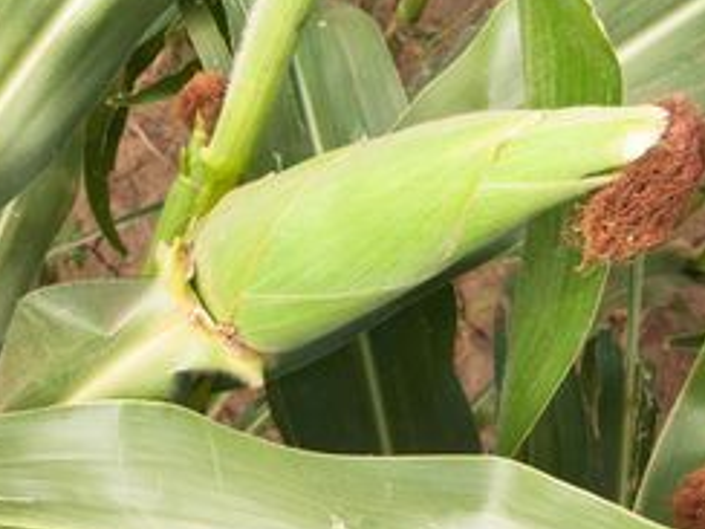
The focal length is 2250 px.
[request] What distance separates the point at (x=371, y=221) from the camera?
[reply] 96.1 centimetres
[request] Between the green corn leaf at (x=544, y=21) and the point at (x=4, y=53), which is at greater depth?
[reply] the point at (x=4, y=53)
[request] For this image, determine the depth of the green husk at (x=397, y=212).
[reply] 95.1 centimetres
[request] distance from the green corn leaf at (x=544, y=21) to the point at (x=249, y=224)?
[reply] 16.2 centimetres
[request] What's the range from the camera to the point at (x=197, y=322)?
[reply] 110.9 centimetres
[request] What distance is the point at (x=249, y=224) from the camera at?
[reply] 102.8 centimetres
